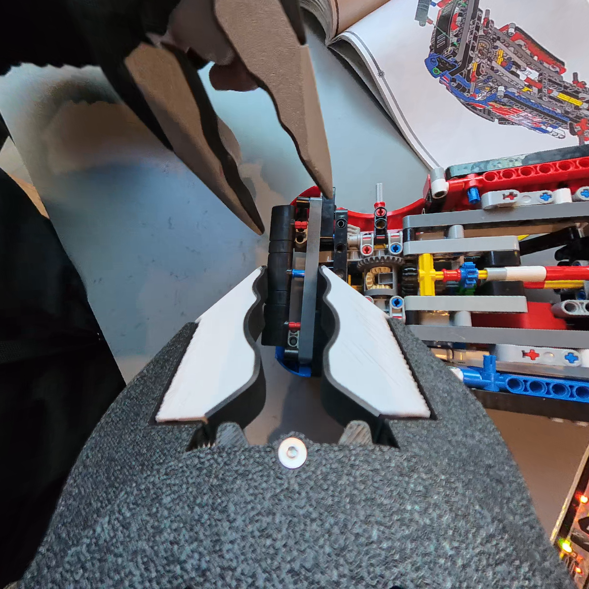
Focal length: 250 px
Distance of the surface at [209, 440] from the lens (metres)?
Approx. 0.065 m.
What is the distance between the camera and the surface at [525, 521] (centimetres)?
Approx. 4.6 cm.
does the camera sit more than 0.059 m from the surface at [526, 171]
Yes.
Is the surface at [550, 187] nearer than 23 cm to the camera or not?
Yes.
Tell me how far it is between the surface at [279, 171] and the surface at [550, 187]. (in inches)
Approx. 7.6 in.
